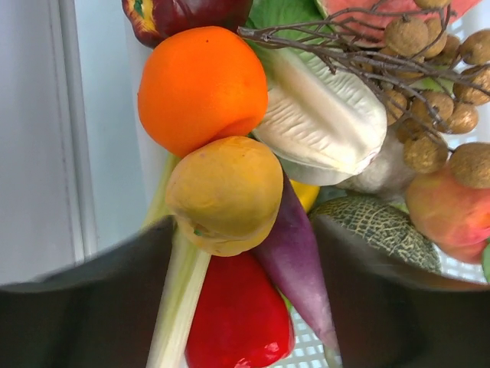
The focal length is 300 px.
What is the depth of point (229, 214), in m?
0.140
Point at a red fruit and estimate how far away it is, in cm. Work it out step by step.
Position in the image: (242, 326)
Edges: (196, 310), (286, 310)
Size in pixels = 286 - 196 = 90 px
Real size ≈ 5.7 cm
Depth = focal length * real size / size in pixels = 300 * 5.7 / 90 = 19.0 cm
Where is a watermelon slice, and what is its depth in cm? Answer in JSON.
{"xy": [375, 21], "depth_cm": 16.9}
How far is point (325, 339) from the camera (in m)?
0.179
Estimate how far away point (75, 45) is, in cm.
30.8
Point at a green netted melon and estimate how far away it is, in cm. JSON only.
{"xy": [385, 226], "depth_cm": 20.6}
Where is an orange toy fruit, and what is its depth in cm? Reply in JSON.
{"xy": [203, 92], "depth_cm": 14.0}
